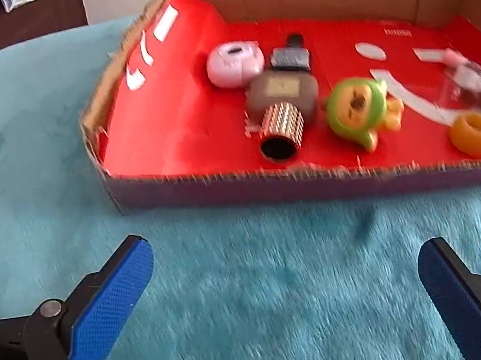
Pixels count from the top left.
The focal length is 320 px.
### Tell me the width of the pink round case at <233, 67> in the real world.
4.6 cm

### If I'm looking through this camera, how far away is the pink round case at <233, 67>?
23.8 cm

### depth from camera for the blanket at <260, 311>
13.5 cm

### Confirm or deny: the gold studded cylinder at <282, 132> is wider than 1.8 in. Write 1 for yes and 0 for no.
0

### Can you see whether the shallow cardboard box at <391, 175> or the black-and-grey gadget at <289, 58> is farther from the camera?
the black-and-grey gadget

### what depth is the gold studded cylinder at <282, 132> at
18.4 cm

